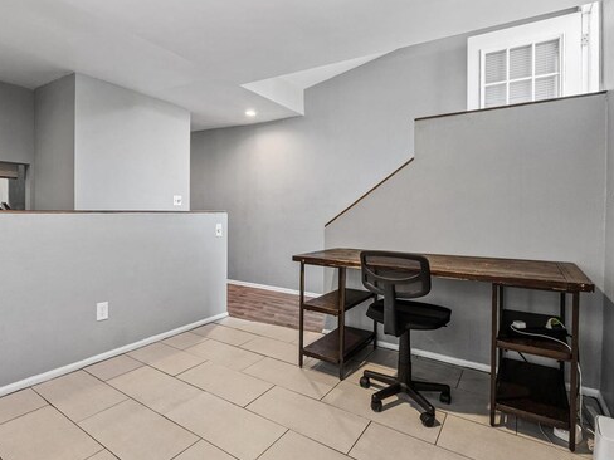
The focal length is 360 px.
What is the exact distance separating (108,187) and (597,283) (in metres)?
4.20

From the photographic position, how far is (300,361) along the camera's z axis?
2.72 meters

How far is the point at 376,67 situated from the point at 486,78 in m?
1.28

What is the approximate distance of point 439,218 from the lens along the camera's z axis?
9.51 ft

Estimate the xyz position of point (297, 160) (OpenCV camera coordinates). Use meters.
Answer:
(-0.16, -1.00, 5.07)

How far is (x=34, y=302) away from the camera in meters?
2.28

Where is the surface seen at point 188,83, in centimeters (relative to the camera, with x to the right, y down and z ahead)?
(-128, -156, 365)

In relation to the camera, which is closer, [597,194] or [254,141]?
[597,194]

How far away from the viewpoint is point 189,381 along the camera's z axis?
2.42m

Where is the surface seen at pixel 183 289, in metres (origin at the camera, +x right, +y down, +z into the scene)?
(-1.22, 0.58, 3.40)

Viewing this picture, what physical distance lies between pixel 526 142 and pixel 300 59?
1.86m

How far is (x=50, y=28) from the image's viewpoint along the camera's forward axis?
8.07ft

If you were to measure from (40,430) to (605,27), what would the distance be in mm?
4094

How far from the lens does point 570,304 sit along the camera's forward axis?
8.29 ft

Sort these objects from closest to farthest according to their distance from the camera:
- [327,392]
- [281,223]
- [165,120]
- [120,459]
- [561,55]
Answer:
[120,459] < [327,392] < [561,55] < [165,120] < [281,223]

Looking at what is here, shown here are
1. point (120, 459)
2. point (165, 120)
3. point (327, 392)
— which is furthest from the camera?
point (165, 120)

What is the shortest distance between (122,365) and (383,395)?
190 cm

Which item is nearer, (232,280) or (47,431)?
(47,431)

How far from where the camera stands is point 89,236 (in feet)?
8.51

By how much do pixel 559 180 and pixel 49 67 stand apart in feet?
14.2

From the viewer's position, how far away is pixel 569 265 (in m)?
2.44

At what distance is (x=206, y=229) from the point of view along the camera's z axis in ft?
12.0
